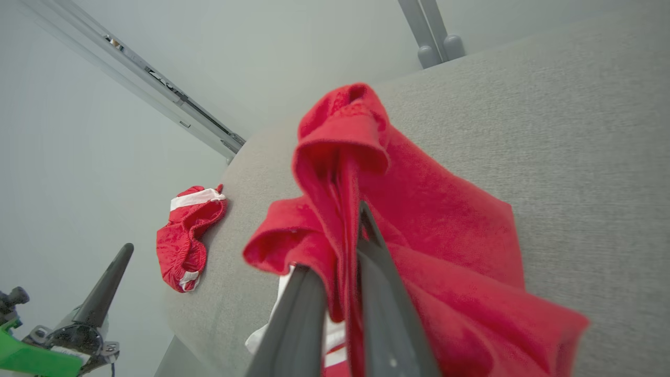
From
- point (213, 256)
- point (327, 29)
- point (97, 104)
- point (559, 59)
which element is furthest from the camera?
point (97, 104)

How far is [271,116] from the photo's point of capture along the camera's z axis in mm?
1119

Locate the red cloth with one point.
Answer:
(445, 235)

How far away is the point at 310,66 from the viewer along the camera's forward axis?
836 mm

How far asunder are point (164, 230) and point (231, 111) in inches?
31.84

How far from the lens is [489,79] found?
29.9 cm

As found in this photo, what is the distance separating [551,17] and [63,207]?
133.5 cm

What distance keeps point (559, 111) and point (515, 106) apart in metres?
0.038

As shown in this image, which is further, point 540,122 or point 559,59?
point 559,59

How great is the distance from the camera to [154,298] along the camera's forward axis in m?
0.891

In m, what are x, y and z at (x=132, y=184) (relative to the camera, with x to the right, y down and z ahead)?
(-0.676, -0.010, 0.849)

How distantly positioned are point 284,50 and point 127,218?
754mm

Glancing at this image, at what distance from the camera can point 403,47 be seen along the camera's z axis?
69.1 centimetres

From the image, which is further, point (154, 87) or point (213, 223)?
point (154, 87)

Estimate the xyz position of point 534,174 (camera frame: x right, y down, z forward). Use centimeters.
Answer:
(16.3, -1.1, 20.8)

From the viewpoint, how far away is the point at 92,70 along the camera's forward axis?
0.775 metres

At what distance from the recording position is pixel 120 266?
274 mm

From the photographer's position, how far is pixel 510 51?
0.313 metres
